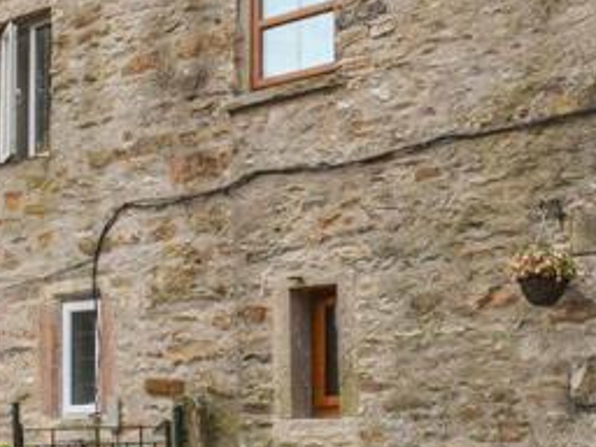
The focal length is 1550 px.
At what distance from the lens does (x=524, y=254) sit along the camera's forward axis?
350 inches

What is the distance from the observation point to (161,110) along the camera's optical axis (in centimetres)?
1169

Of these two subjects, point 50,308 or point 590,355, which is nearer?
point 590,355

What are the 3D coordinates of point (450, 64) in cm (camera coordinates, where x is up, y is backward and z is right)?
(100, -967, 95)

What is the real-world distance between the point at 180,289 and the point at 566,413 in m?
3.54

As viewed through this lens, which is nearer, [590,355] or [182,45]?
[590,355]

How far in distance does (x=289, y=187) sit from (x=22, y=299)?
324 cm

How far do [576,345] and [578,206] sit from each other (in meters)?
0.80

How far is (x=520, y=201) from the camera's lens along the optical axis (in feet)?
30.2

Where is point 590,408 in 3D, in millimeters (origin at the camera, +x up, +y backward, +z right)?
(-1037, -8746, 1638)

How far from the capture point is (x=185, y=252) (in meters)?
11.4

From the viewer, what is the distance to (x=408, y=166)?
9.81m

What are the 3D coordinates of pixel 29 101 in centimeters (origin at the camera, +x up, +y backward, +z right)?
(105, -1321, -231)

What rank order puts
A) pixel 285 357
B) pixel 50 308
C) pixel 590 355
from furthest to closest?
pixel 50 308, pixel 285 357, pixel 590 355

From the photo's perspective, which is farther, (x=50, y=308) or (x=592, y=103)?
(x=50, y=308)

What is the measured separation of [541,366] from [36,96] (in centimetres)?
584

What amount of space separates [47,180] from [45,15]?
147 cm

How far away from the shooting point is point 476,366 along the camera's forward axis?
367 inches

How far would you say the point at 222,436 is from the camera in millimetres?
10970

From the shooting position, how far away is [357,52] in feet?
33.5

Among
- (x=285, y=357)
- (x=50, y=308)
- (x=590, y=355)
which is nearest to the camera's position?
(x=590, y=355)

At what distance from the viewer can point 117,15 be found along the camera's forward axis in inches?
482

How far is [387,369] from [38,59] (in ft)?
16.2
